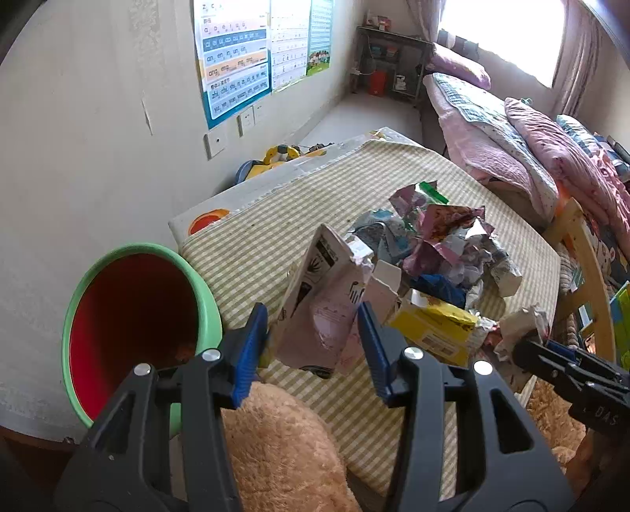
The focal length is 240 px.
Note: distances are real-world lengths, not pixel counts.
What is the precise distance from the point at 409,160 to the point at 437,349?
376 millimetres

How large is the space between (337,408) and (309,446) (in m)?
0.068

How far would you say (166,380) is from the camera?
0.208 feet

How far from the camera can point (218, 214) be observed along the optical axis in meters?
0.331

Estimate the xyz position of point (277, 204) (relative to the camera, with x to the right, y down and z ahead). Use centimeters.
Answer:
(-5.2, -6.1, 34.4)

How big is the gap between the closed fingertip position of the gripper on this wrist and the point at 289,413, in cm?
8.9

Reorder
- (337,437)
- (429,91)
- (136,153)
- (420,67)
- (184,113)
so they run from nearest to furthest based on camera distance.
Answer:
(337,437), (136,153), (184,113), (429,91), (420,67)

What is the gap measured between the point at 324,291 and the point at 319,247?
20 millimetres

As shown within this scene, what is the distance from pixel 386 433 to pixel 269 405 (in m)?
0.122

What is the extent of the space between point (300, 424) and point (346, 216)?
26.5cm

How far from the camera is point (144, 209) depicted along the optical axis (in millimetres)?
490

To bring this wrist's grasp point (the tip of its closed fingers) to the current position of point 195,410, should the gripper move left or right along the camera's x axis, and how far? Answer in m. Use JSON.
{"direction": "left", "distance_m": 0.032}

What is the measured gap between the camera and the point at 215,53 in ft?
1.567

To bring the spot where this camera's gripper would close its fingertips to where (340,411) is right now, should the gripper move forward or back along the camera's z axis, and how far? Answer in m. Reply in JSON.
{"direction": "forward", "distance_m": 0.057}

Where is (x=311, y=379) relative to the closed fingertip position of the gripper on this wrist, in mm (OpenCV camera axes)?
(-2, 90, 76)

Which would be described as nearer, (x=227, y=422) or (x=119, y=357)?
(x=227, y=422)

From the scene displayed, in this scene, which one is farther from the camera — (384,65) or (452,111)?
(384,65)

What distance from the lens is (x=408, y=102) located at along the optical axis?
6.594ft

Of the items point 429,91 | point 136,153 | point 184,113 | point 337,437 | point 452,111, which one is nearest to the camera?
point 337,437

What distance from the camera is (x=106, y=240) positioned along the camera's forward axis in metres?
0.395

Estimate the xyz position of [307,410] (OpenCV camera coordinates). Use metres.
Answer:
(-0.005, 0.130, 0.162)

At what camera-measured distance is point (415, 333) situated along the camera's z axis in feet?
0.680

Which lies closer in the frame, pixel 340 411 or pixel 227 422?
pixel 227 422

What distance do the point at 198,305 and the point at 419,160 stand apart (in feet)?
1.547

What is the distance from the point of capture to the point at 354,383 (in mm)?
205

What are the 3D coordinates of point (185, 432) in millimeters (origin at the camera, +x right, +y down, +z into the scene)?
(-32, 46, 41)

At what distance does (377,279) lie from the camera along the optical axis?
141 millimetres
